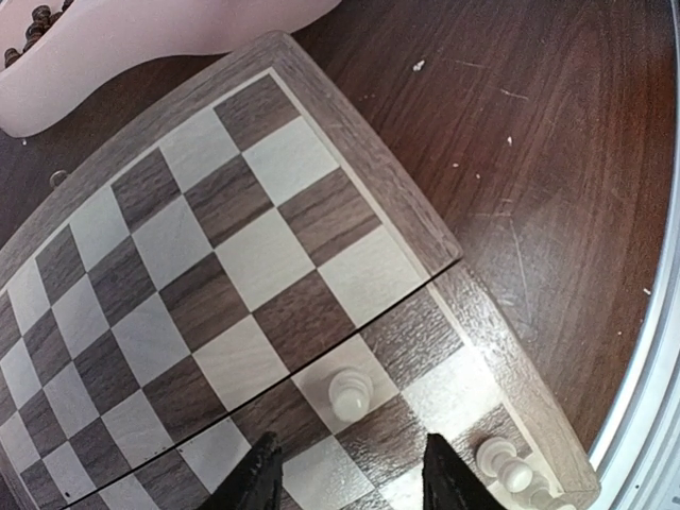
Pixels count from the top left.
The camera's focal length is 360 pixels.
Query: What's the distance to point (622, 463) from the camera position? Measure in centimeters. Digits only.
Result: 14.4
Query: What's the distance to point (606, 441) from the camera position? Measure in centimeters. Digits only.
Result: 14.7
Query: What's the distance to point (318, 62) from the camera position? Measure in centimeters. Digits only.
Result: 17.5
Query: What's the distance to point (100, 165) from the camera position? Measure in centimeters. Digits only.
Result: 14.3
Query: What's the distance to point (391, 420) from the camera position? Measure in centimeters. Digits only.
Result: 12.7
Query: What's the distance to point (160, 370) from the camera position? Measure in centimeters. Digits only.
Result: 13.0
